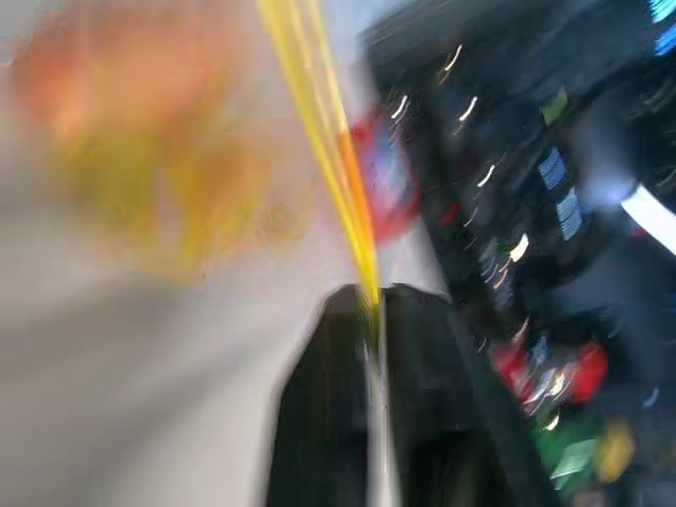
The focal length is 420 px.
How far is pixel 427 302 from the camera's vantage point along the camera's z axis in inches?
3.16

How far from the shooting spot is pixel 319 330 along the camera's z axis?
0.253 ft

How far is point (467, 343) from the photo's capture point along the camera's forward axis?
0.070 meters

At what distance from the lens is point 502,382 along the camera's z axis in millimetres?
65
